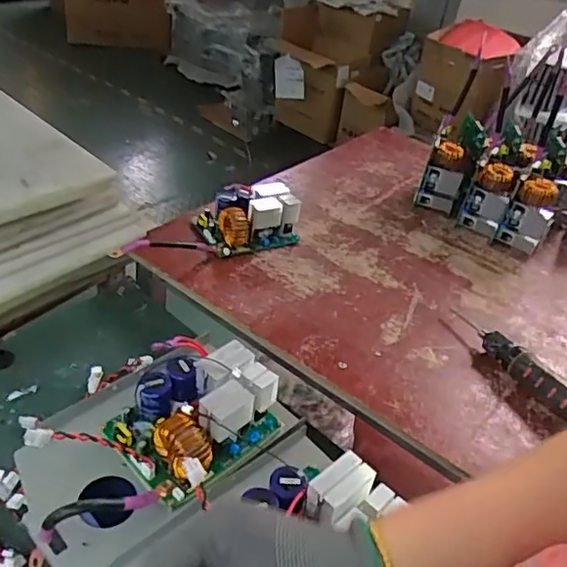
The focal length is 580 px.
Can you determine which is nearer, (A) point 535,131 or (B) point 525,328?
(B) point 525,328

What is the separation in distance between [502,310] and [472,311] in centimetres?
5.0

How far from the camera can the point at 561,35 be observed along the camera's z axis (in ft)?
7.679

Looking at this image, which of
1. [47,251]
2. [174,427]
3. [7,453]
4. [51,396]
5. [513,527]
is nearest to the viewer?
[513,527]

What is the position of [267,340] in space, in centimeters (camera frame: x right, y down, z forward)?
(-2.2, 7.7, 77.4)

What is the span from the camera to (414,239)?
1020mm

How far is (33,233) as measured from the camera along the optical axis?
808mm

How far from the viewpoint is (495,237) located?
3.442 feet

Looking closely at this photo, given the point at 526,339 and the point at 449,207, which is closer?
the point at 526,339

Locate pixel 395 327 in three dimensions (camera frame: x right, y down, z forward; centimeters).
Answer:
(15.8, 6.1, 81.7)

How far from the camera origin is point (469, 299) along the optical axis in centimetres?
89.4

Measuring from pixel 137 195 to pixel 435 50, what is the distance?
1405 millimetres

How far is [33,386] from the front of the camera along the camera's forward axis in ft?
2.407

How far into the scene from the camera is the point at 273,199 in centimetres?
91.5

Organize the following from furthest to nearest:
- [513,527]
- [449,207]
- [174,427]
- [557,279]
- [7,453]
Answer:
[449,207] → [557,279] → [7,453] → [174,427] → [513,527]

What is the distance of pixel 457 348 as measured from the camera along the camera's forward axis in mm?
803

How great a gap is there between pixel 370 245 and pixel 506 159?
324 mm

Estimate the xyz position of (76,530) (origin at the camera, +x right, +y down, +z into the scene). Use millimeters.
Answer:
(-184, 220, 514)

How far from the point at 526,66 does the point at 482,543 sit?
2.293 m

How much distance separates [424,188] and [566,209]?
27.1 centimetres

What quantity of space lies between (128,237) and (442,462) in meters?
0.555

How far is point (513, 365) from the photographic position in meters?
0.754
